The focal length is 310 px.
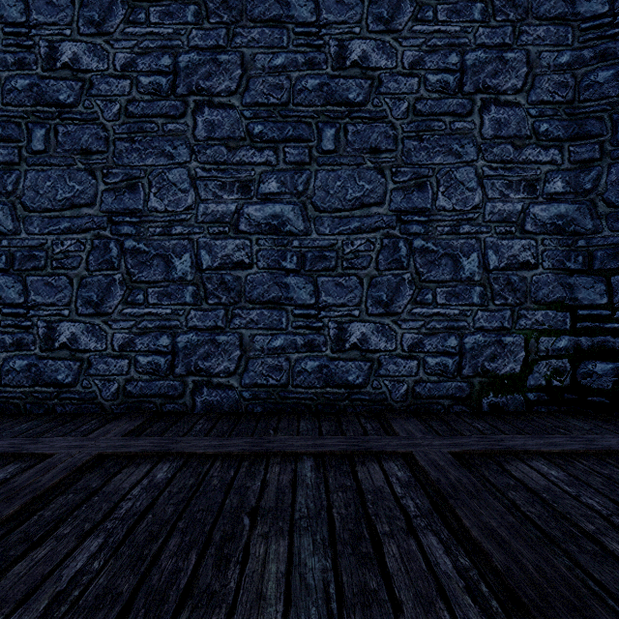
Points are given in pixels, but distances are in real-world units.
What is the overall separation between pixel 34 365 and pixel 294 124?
14.2 ft

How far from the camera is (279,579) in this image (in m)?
1.44

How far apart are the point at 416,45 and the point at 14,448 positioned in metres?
6.03

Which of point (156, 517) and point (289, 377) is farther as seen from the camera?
point (289, 377)

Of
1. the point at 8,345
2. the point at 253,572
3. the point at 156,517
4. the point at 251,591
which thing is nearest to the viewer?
the point at 251,591

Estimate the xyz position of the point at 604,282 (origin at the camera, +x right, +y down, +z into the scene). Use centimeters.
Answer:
(356, -32, 373)

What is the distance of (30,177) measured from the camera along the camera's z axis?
148 inches

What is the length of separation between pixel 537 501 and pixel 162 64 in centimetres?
565

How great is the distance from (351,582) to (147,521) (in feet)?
4.01

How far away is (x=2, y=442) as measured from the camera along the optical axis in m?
2.85

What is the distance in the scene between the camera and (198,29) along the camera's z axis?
3.78 meters

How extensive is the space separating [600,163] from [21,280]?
7.15 m

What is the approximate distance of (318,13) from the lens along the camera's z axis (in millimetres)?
3791

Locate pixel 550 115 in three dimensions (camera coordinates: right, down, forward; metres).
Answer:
(2.98, -2.40, 3.82)

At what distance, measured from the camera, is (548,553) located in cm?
155

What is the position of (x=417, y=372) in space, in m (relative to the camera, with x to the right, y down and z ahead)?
(1.33, 0.78, 3.81)

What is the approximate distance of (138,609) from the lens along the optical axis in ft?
4.25

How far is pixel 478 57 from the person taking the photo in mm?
3814

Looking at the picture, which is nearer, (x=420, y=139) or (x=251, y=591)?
(x=251, y=591)

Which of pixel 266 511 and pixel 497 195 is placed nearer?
pixel 266 511

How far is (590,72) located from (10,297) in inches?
298

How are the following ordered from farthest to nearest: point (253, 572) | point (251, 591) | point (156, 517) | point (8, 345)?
point (8, 345) > point (156, 517) > point (253, 572) > point (251, 591)

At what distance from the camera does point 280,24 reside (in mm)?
3787
